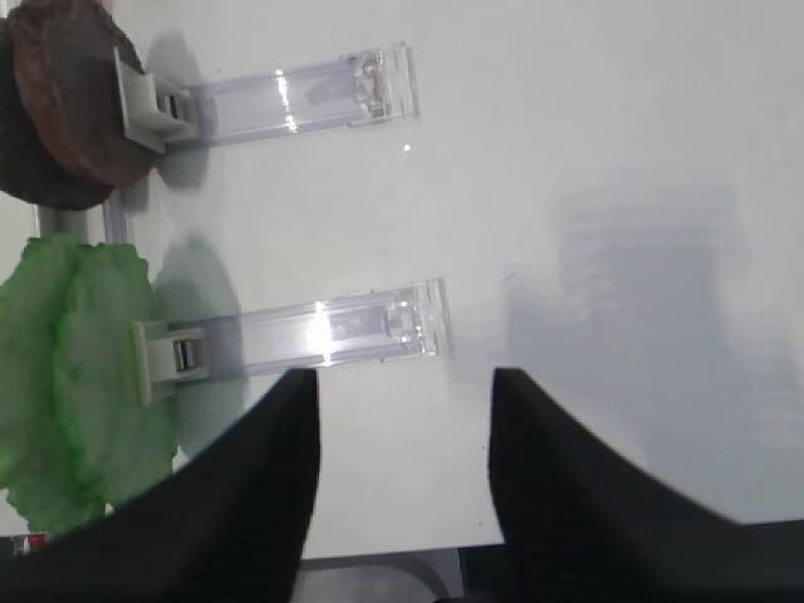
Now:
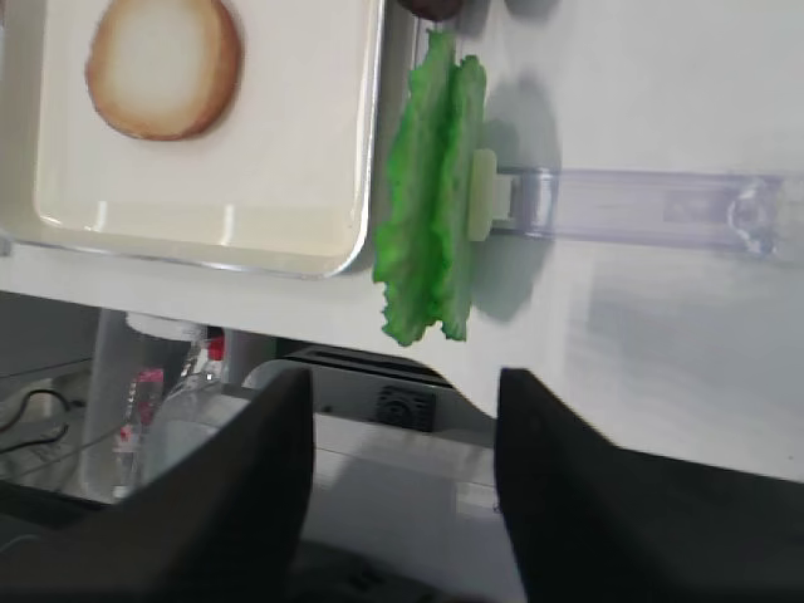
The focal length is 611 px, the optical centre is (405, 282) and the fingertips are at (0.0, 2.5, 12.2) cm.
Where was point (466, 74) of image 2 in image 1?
[89, 265]
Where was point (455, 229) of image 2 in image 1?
[93, 411]
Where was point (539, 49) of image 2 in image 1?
[201, 211]
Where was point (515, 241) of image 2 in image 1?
[215, 386]
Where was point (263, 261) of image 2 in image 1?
out of view
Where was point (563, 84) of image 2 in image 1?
[225, 239]
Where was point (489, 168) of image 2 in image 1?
[139, 338]
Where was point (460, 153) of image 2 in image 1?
[74, 345]
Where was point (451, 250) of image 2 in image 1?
[83, 436]
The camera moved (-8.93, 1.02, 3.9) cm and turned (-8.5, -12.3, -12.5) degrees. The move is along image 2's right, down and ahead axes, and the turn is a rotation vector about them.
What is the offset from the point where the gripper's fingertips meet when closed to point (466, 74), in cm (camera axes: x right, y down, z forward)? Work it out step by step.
Same point in image 1: (89, 265)
Lens distortion: small
Corrected for the turn = (89, 265) rotated by (8.5, 12.3, 12.5) degrees = (255, 128)
Disparity in x = 255 - 466 = -211 px
Pixels from centre = 255 - 405 = -150 px
Depth = (focal length * move right - pixels from centre * move ahead) / disparity = (611 * (-8.93) - (-150) * 3.9) / (-211) = (-5456.23 - (-585)) / (-211) = -4871.23 / (-211) = 23.1 cm
Right of the camera = (x - centre x) * depth / focal length = (466 - 405) * 23.1 / 611 = 2.3 cm
Down from the camera = (y - centre y) * depth / focal length = (74 - 282) * 23.1 / 611 = -7.9 cm
Offset = (right, down, depth) - fingertips = (2.3, -7.9, 23.1) - (0.0, 2.5, 12.2) = (2.3, -10.4, 10.9) cm
If I closed now, would that point be between the fingertips? no
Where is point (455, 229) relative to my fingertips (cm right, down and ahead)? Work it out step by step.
Same point in image 1: (93, 411)
Lens distortion: small
Corrected for the turn = (93, 411) rotated by (8.5, 12.3, 12.5) degrees = (237, 262)
Disparity in x = 237 - 455 = -218 px
Pixels from centre = 237 - 405 = -168 px
Depth = (focal length * move right - pixels from centre * move ahead) / disparity = (611 * (-8.93) - (-168) * 3.9) / (-218) = (-5456.23 - (-655.2)) / (-218) = -4801.03 / (-218) = 22.0 cm
Right of the camera = (x - centre x) * depth / focal length = (455 - 405) * 22.0 / 611 = 1.8 cm
Down from the camera = (y - centre y) * depth / focal length = (229 - 282) * 22.0 / 611 = -1.9 cm
Offset = (right, down, depth) - fingertips = (1.8, -1.9, 22.0) - (0.0, 2.5, 12.2) = (1.8, -4.4, 9.8) cm
If I closed now, would that point be between the fingertips? no
